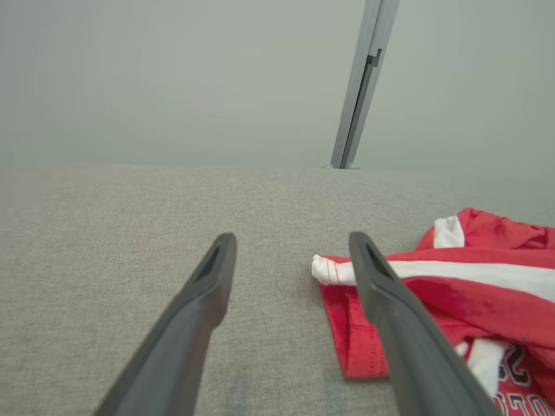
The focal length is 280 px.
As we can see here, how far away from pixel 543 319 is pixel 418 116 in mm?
642

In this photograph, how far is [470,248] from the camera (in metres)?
0.176

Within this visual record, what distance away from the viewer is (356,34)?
1.821 feet

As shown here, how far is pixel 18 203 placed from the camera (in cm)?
27.0

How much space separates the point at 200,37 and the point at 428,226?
19.64 inches

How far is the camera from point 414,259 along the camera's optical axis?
17.5 centimetres

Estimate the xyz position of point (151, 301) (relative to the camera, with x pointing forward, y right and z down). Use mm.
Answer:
(185, -81, 61)

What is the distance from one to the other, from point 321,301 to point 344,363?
45 mm

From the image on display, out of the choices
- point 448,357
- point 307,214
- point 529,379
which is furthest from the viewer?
point 307,214

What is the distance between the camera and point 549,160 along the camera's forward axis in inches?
30.17

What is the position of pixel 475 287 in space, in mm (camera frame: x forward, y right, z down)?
(138, 105, 42)

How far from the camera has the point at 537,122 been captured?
0.699 metres

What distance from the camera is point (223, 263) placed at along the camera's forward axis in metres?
0.088

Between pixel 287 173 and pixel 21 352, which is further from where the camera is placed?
pixel 287 173

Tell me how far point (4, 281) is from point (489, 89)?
2.928ft

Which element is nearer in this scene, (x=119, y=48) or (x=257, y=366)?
(x=257, y=366)

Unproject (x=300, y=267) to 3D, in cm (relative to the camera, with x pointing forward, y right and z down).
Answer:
(21.9, 1.8, 4.7)

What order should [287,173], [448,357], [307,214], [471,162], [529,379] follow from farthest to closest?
1. [471,162]
2. [287,173]
3. [307,214]
4. [529,379]
5. [448,357]

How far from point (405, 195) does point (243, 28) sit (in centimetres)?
42.1

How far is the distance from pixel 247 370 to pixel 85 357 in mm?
88

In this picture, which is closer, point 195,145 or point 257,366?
point 257,366

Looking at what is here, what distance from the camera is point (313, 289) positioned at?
201 mm

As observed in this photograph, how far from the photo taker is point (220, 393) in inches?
5.59
